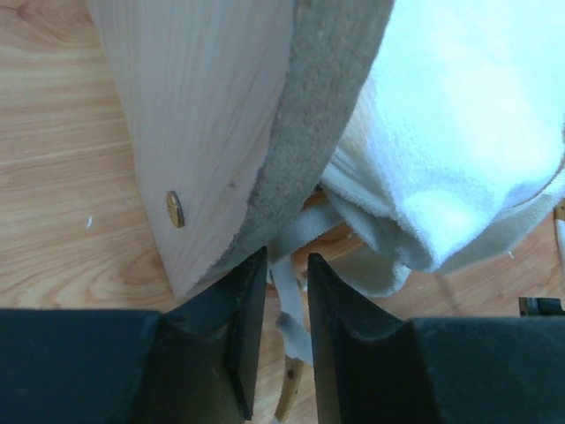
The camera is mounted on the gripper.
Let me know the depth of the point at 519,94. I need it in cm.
7.4 cm
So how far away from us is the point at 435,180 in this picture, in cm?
7.6 cm
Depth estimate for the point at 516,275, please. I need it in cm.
29.8 cm
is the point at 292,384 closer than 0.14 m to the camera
no
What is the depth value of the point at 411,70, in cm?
7.2 cm
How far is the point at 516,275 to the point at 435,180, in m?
0.284 m
